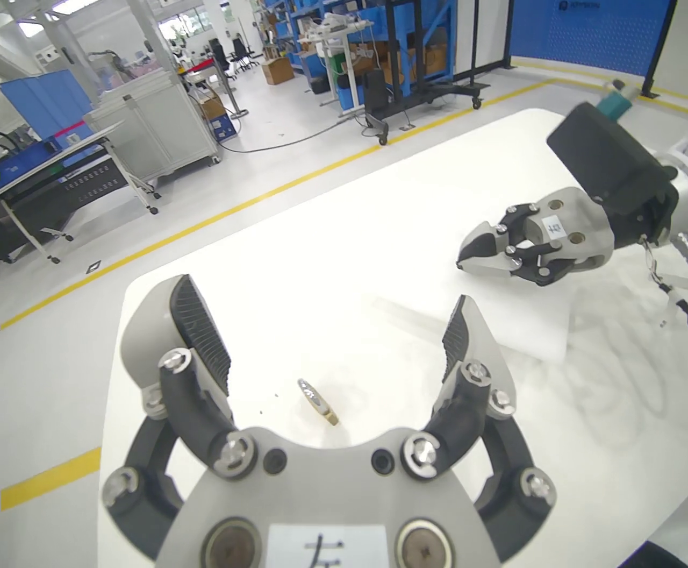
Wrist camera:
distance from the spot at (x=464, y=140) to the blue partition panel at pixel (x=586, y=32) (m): 2.974
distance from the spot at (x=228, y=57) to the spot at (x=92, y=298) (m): 6.383
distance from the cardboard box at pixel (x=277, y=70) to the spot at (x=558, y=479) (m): 6.137
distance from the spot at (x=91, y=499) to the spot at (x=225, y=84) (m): 4.889
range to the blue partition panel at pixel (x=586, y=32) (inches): 73.3
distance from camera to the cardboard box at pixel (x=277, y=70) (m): 4.585
